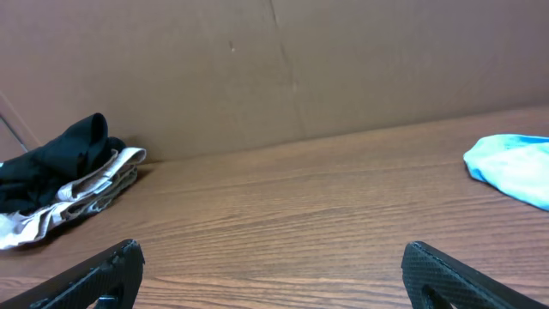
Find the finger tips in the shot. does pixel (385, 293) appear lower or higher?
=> Pixel (385, 293) is lower in the shot.
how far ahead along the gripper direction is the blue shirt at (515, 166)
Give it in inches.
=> 9.6 in more.
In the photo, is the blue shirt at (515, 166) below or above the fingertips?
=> In the photo, the blue shirt at (515, 166) is above the fingertips.
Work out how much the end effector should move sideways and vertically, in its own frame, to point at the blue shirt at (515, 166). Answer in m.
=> You'd move 0.310 m right and 0.091 m down.
